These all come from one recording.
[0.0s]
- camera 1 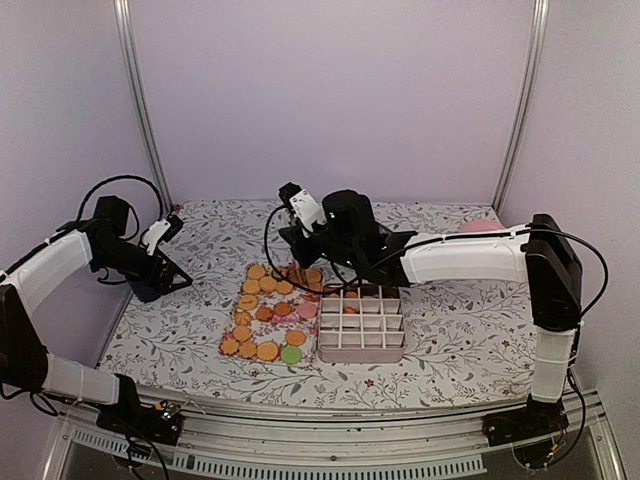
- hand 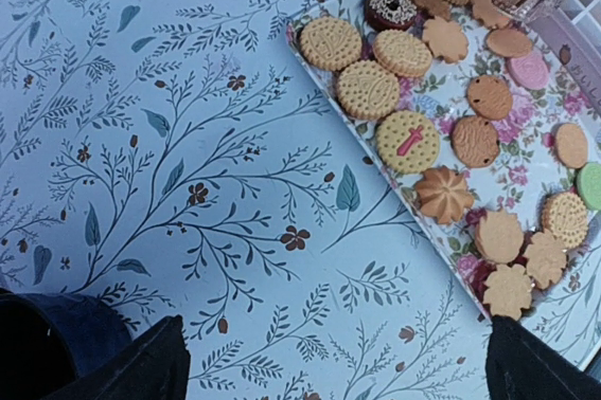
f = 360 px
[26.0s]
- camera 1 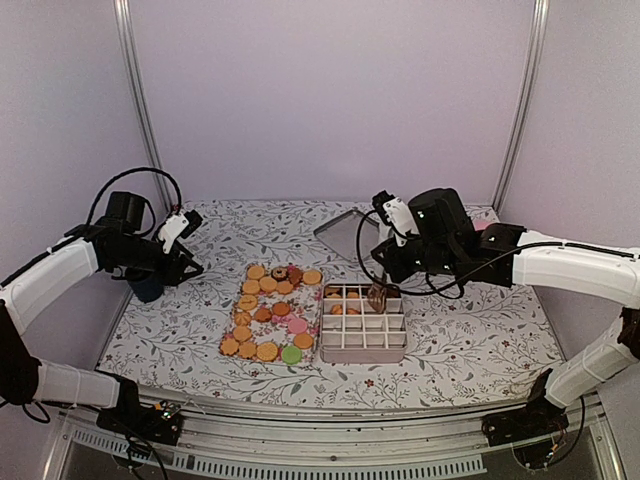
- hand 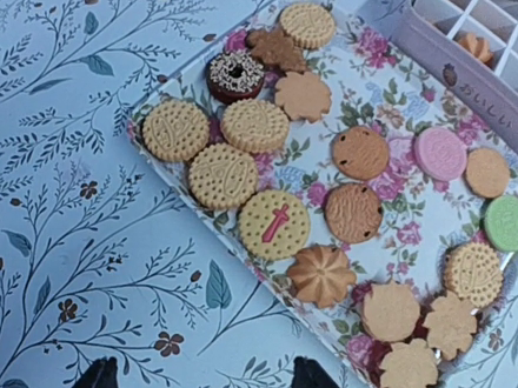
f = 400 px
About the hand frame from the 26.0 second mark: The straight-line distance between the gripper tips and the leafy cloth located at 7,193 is 26.1cm.
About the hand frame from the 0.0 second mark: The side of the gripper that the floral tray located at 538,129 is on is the right.
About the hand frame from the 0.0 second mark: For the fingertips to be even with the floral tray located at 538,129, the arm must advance 20.4cm.
